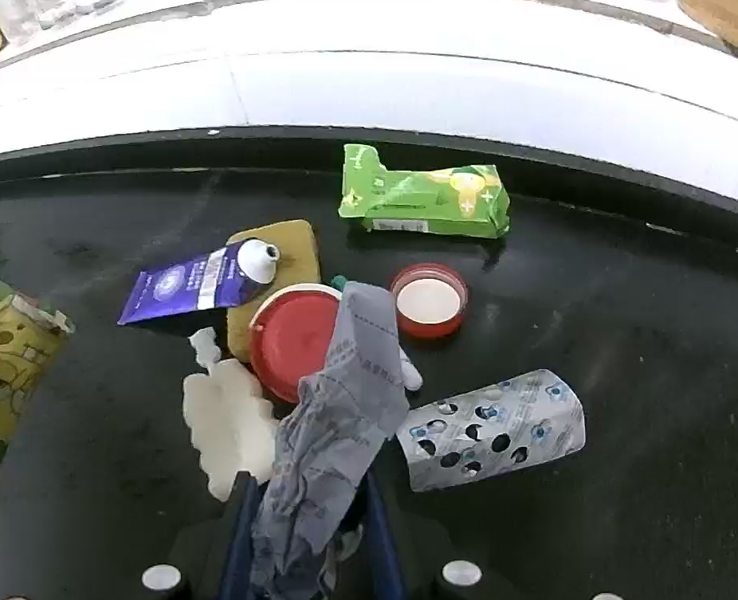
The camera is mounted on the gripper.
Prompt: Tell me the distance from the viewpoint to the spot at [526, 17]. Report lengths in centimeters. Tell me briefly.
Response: I'd say 28.0 cm.

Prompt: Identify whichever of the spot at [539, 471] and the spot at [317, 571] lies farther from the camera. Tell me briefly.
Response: The spot at [539, 471] is deeper.

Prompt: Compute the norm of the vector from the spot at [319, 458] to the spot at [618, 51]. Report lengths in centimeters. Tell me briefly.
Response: About 32.7 cm.

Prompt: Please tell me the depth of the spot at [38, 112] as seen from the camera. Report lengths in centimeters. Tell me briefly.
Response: 44.3 cm from the camera.

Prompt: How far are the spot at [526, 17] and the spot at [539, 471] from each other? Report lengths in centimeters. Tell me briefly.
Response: 29.0 cm or so.

